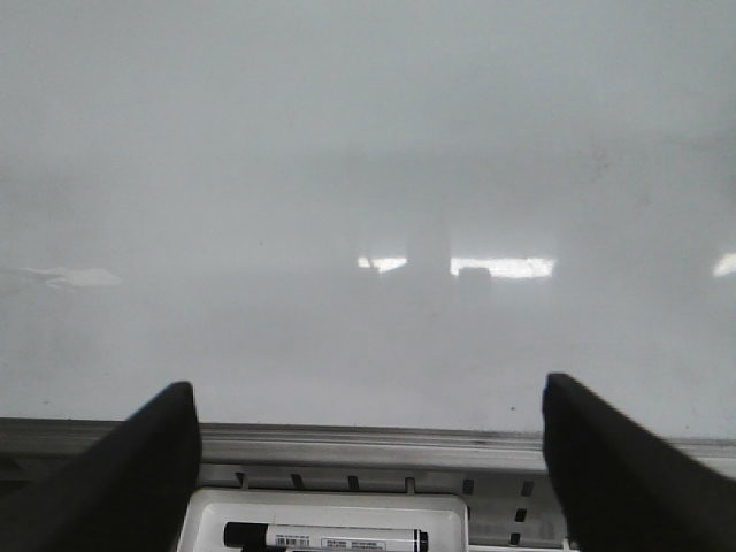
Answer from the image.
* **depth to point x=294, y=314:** 27.8 centimeters
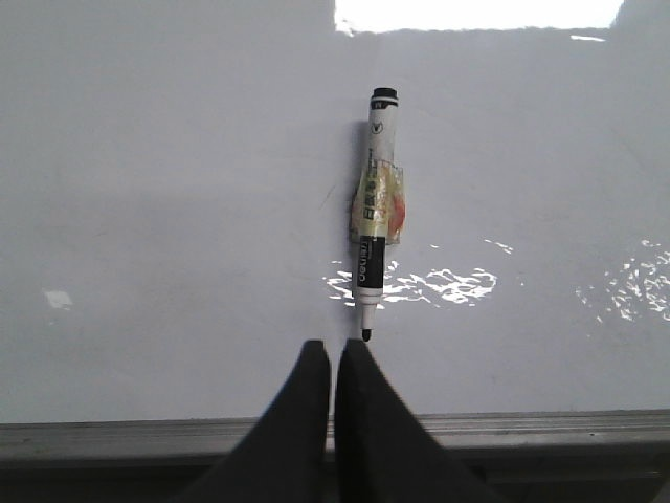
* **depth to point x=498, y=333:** 30.4 centimeters
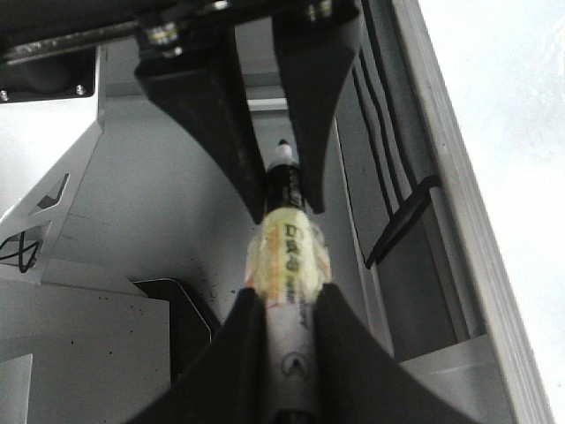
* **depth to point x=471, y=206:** 27.6 centimeters
